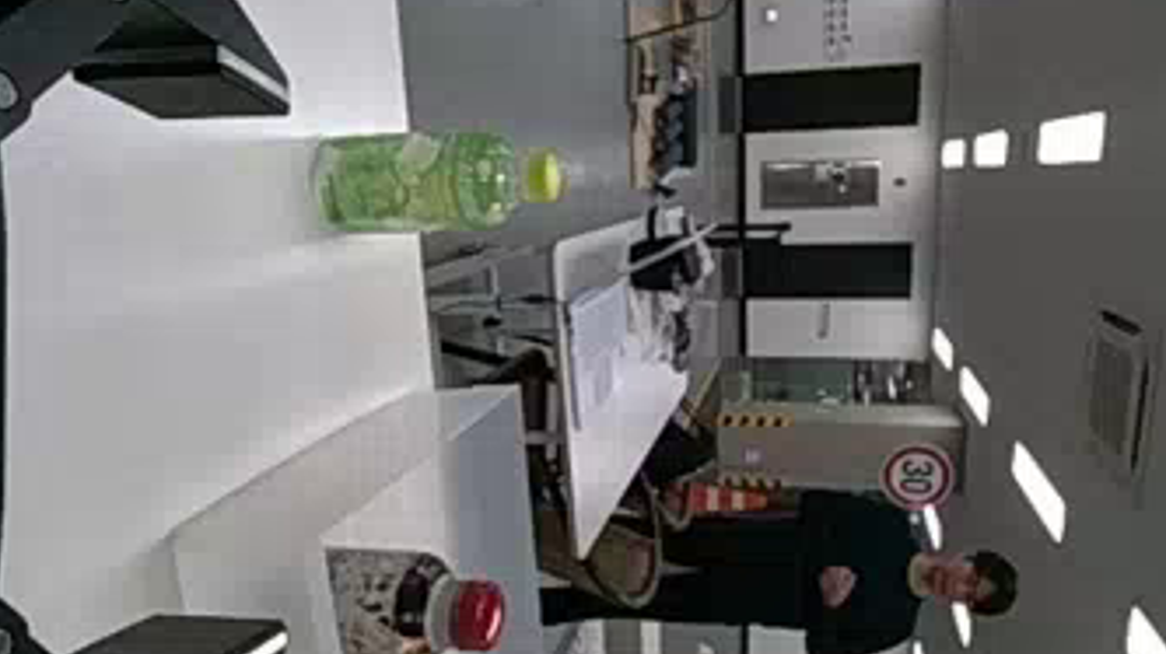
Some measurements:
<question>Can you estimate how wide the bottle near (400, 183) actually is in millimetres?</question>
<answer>56 mm.</answer>
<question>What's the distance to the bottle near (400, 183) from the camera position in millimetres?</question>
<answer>466 mm.</answer>
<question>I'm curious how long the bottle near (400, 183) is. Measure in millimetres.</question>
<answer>156 mm.</answer>
